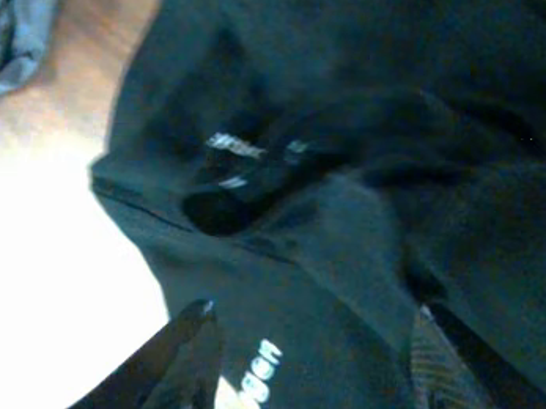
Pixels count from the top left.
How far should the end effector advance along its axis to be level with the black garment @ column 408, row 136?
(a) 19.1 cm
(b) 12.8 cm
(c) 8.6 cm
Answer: (c)
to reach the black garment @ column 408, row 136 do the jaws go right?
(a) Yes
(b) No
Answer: (a)
